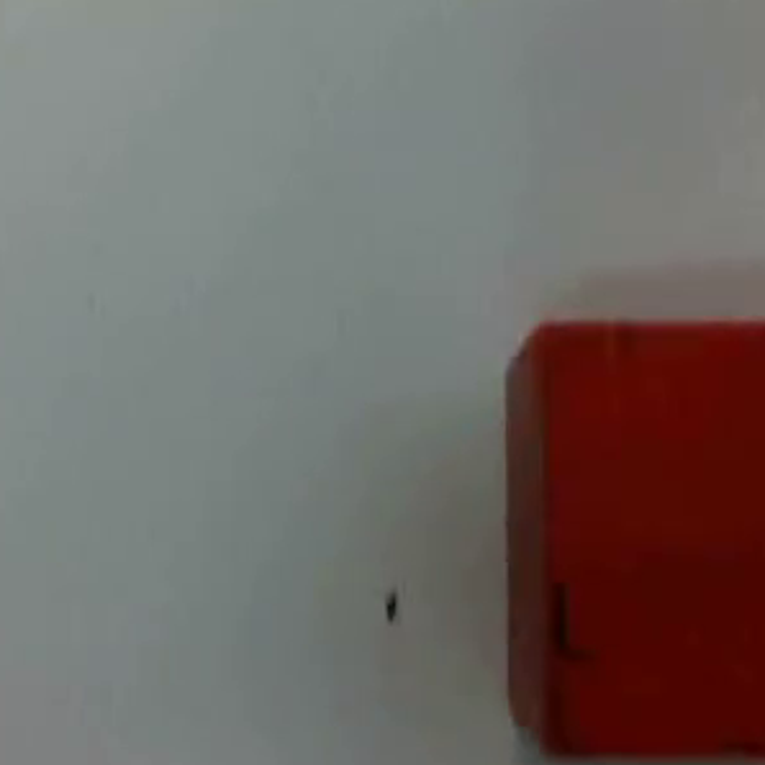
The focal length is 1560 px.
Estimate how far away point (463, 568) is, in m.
0.226
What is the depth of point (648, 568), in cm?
17.7
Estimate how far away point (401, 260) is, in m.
0.227
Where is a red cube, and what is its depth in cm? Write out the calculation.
Pixel: (738, 537)
Opposite edges: (735, 322), (735, 758)
Size in pixels = 758 − 322 = 436 px
Real size ≈ 5.0 cm
Depth = focal length × real size ÷ size in pixels = 1560 × 5.0 ÷ 436 = 17.9 cm
